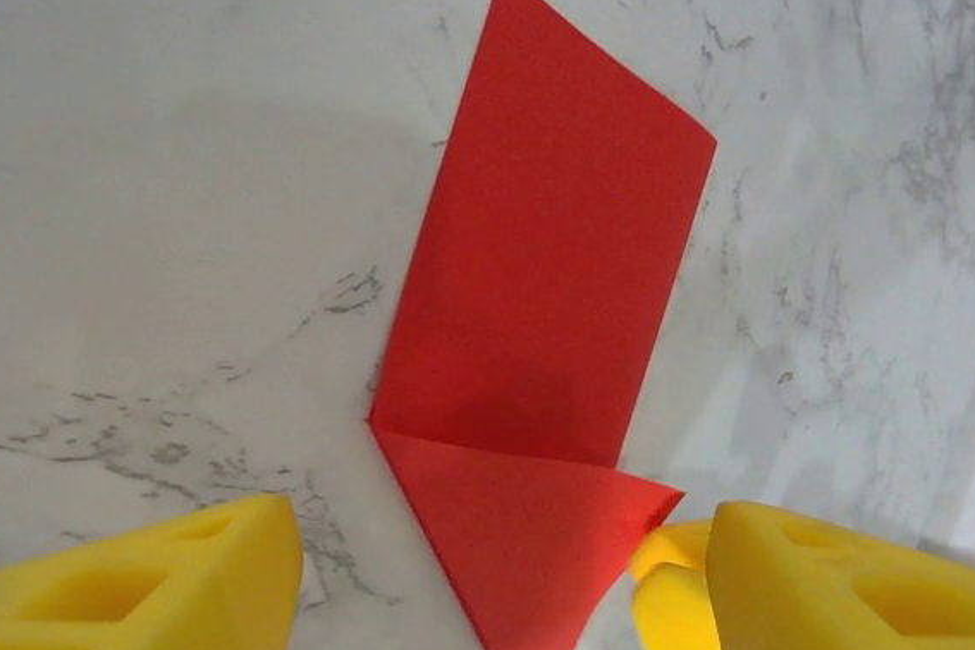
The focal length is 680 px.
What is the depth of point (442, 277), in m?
0.150
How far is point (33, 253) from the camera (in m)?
0.096
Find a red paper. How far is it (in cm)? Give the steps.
Position in the image: (566, 193)
Edge pixels: (475, 627), (632, 74)
Apparent size = √((632 - 475)² + (627 - 74)²) = 575 px
Physical size ≈ 15.5 cm
Depth = focal length × physical size / apparent size = 680 × 15.5 / 575 = 18.3 cm
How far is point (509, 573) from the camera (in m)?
0.189
